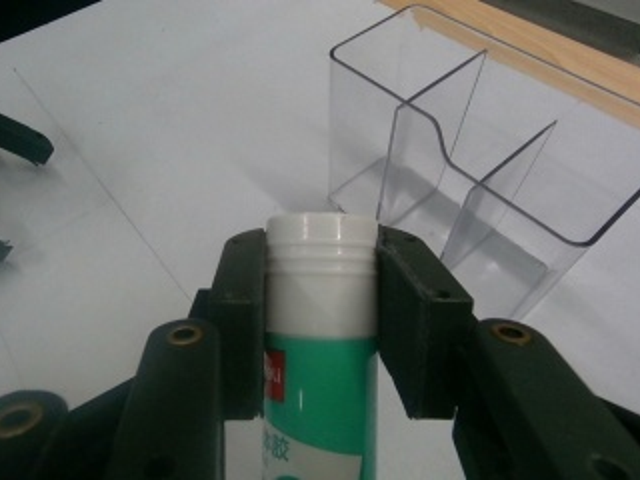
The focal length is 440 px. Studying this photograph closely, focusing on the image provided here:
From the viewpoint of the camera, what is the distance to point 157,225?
26.3cm

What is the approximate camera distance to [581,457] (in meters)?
0.050

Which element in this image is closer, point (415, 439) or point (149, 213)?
point (415, 439)

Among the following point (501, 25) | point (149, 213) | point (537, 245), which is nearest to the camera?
point (537, 245)

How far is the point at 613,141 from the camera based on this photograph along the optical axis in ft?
0.608

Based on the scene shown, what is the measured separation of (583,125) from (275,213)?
16.1cm

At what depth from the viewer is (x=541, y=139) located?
0.646ft

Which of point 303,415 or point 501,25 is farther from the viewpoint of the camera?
point 501,25

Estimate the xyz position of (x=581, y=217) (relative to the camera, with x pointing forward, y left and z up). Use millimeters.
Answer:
(219, -124, 11)

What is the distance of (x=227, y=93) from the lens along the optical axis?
332mm

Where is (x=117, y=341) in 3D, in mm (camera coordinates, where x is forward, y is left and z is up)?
(221, 108, -54)

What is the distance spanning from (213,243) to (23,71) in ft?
0.844

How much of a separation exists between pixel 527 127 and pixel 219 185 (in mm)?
177

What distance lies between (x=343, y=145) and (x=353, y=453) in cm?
16.4

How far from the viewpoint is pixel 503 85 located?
207 mm

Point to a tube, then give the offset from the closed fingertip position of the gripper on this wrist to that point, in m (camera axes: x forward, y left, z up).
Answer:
(319, 331), offset (-0.024, -0.001, -0.012)

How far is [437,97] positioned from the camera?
0.203 meters

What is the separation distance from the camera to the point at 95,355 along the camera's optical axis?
21.7 cm
